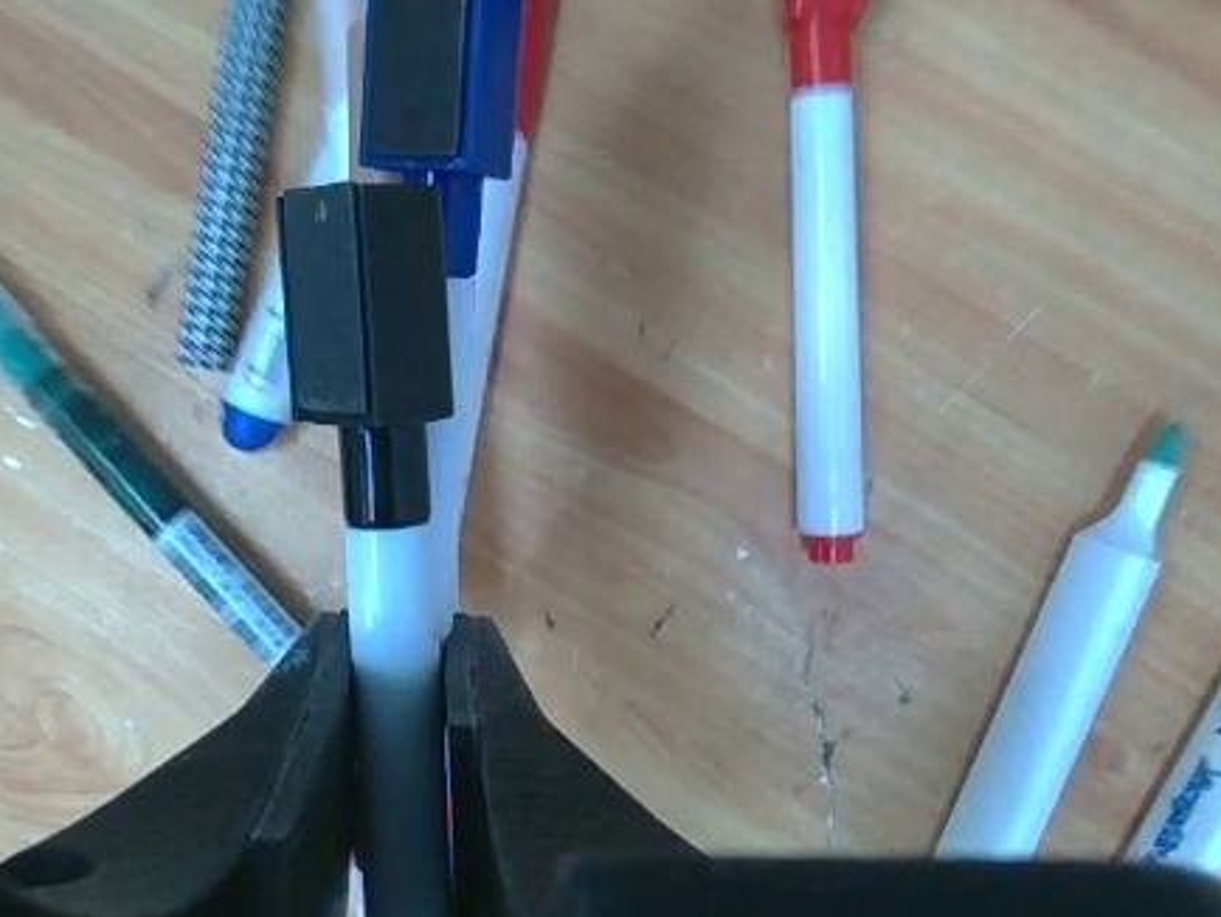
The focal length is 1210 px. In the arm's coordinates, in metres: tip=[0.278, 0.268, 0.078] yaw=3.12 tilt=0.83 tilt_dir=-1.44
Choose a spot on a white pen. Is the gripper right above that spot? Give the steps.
White pen: pixel (389, 552)
Going straight down, the gripper lands at: (475, 585)
Error right in the image: about 0.004 m
Error up in the image: about 0.014 m
Image right, in the arm's axes = (cos(yaw), sin(yaw)) = (cos(3.12), sin(3.12)) = (-1.000, 0.022)
Image up, in the arm's axes = (-sin(yaw), cos(yaw)) = (-0.022, -1.000)
Move = error right * image right + error up * image up = 0.004 * (-1.000, 0.022) + 0.014 * (-0.022, -1.000) = (-0.004, -0.014) m
New position = tip + move = (0.278, 0.268) + (-0.004, -0.014) = (0.274, 0.254) m
Distance to move = sqrt((-0.004)^2 + (-0.014)^2) = 0.015 m
Lined up (within 0.02 m)? 0.015 < 0.02, so yes
